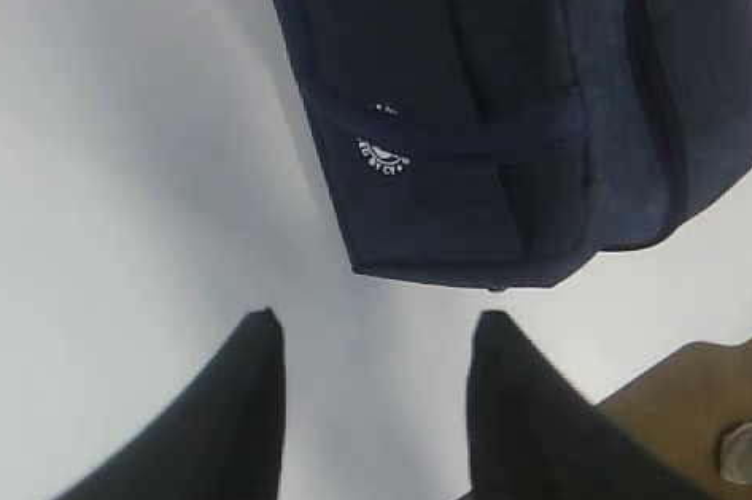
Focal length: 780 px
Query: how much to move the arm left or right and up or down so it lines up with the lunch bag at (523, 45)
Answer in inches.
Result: 2.2 inches right, then 0.5 inches up.
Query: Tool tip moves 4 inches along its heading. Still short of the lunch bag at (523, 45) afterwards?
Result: Yep.
